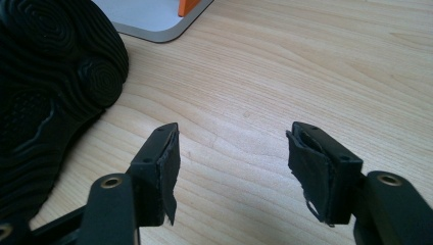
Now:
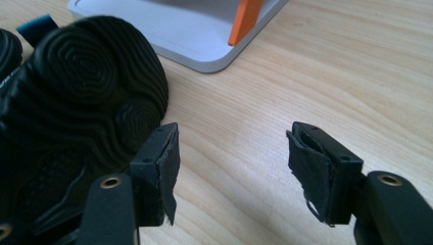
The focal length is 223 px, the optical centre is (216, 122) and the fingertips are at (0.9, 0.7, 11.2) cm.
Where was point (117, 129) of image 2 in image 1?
[80, 80]
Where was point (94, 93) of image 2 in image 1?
[55, 45]
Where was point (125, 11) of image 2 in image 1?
out of view
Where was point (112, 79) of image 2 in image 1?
[71, 36]
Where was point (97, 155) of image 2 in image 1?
[63, 100]
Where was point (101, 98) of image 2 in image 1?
[62, 51]
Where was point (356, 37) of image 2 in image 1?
[288, 4]
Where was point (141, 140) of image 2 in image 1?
[102, 93]
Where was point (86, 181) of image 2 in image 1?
[55, 122]
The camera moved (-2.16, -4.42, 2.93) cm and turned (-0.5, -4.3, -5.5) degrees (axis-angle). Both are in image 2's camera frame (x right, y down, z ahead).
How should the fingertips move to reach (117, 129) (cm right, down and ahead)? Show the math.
Same point in image 1: (80, 80)
Lens distortion: small
With the camera's turn undone = (80, 80) rotated by (0.5, 4.3, 5.5) degrees = (106, 68)
Shift in y = 68 - 129 = -61 px
Pixels from centre = 68 - 122 = -54 px
Depth = (focal length * move down - pixels from centre * move ahead) / shift = (223 * (-4.42) - (-54) * 2.93) / (-61) = (-985.66 - (-158.22)) / (-61) = -827.44 / (-61) = 13.6 cm
Right of the camera = (x - centre x) * depth / focal length = (117 - 216) * 13.6 / 223 = -6.0 cm
Down from the camera = (y - centre y) * depth / focal length = (129 - 122) * 13.6 / 223 = 0.4 cm
Offset = (right, down, depth) - fingertips = (-6.0, 0.4, 13.6) - (0.9, 0.7, 11.2) = (-6.9, -0.3, 2.4) cm
Between the fingers? no
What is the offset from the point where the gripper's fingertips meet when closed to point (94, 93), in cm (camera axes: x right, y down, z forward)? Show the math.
Same point in image 1: (55, 45)
Lens distortion: small
With the camera's turn undone = (55, 45) rotated by (0.5, 4.3, 5.5) degrees = (86, 33)
Shift in y = 33 - 93 = -60 px
Pixels from centre = 33 - 122 = -89 px
Depth = (focal length * move down - pixels from centre * move ahead) / shift = (223 * (-4.42) - (-89) * 2.93) / (-60) = (-985.66 - (-260.77)) / (-60) = -724.89 / (-60) = 12.1 cm
Right of the camera = (x - centre x) * depth / focal length = (94 - 216) * 12.1 / 223 = -6.6 cm
Down from the camera = (y - centre y) * depth / focal length = (93 - 122) * 12.1 / 223 = -1.6 cm
Offset = (right, down, depth) - fingertips = (-6.6, -1.6, 12.1) - (0.9, 0.7, 11.2) = (-7.5, -2.3, 0.9) cm
Between the fingers? no
